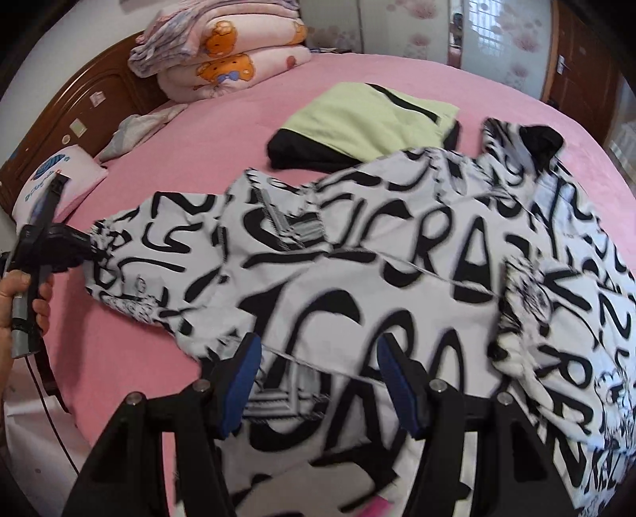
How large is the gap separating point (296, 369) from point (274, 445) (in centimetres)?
6.6

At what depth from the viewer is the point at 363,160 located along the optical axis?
287 mm

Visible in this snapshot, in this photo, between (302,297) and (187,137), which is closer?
(302,297)

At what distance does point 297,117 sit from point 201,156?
0.698 feet

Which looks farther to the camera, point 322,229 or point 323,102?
point 323,102

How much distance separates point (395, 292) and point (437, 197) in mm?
128

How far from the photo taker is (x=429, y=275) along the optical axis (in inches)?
7.98

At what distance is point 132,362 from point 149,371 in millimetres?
30

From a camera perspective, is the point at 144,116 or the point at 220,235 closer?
the point at 220,235

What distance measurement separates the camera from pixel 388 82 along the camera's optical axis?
1.874 feet

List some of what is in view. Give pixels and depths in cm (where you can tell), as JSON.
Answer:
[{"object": "wooden headboard", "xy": [80, 107]}, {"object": "pink bed", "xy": [238, 119], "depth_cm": 50.0}, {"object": "pillow", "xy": [81, 173]}]

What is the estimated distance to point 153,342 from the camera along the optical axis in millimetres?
201

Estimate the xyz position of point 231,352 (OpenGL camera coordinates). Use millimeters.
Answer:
(-69, -63, -175)

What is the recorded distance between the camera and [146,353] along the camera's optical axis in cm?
19.4

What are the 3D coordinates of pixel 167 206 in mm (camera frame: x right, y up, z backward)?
(-221, 96, -297)

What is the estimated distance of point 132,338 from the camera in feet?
0.672

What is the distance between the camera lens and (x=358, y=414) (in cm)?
15.5

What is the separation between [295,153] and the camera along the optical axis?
0.315 metres
